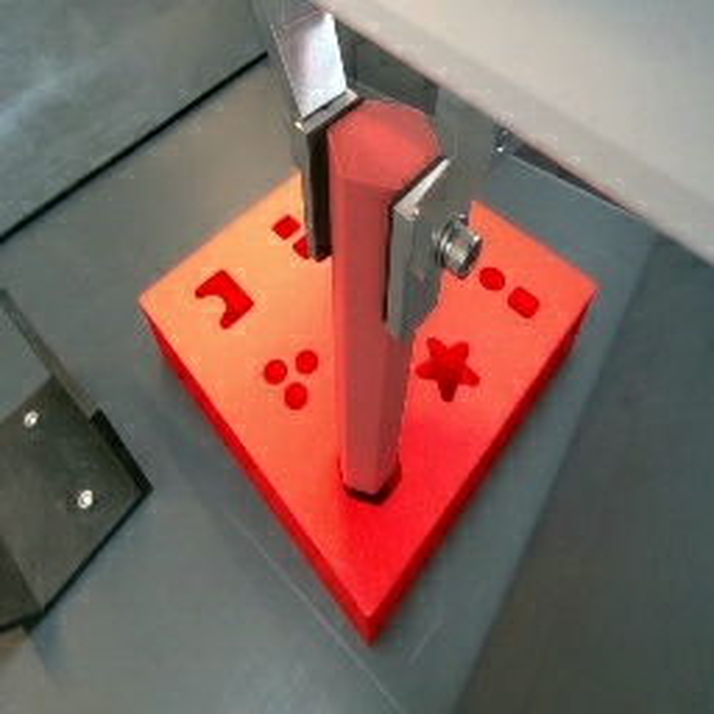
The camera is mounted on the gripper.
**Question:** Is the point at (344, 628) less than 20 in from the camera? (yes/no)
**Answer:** yes

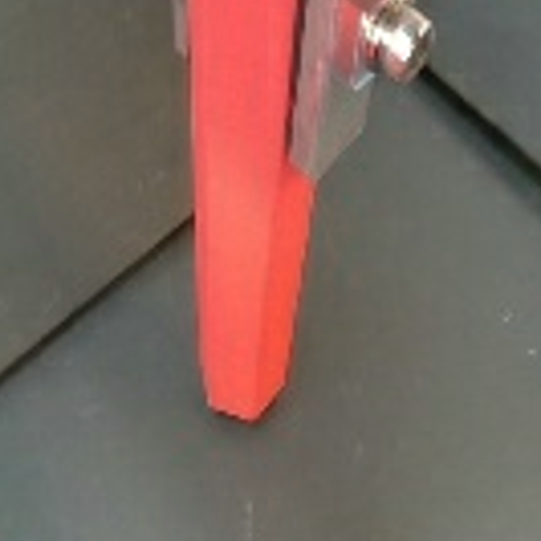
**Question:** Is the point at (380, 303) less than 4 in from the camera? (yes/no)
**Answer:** no

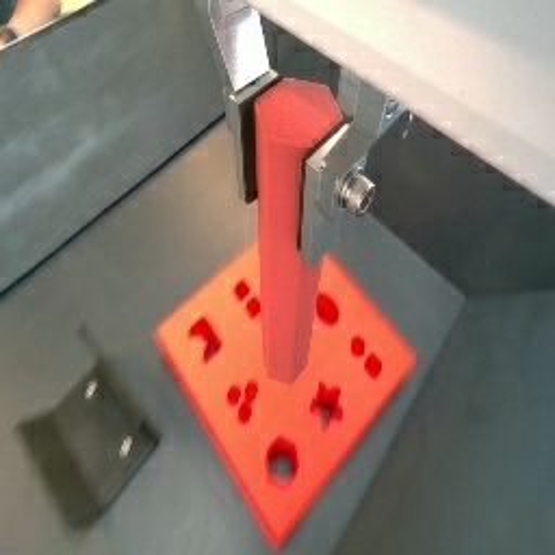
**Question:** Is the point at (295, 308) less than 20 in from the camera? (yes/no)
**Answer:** yes

